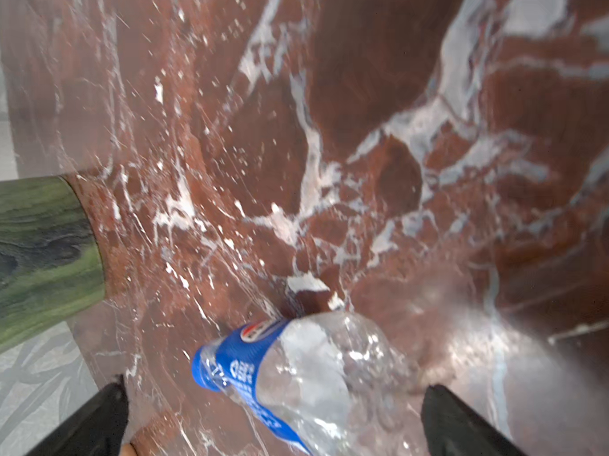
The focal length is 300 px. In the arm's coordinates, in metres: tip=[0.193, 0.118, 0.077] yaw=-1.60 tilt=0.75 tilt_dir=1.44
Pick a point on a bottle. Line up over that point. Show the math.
Bottle: pixel (318, 375)
Going straight down, the gripper lands at: (367, 296)
Gap right in the picture: about -0.002 m
Gap up in the picture: about -0.020 m
Picture right, in the arm's axes = (cos(yaw), sin(yaw)) = (cos(-1.60), sin(-1.60)) = (-0.029, -1.000)
Picture up, in the arm's axes = (-sin(yaw), cos(yaw)) = (1.000, -0.029)
Move = gap right * picture right + gap up * picture up = -0.002 * (-0.029, -1.000) + (-0.020) * (1.000, -0.029) = (-0.020, 0.003) m
New position = tip + move = (0.193, 0.118) + (-0.020, 0.003) = (0.173, 0.121) m
Length of the move = sqrt((-0.020)^2 + 0.003^2) = 0.02022 m
Already lined up (within 0.02 m)? 0.02022 >= 0.02, so no
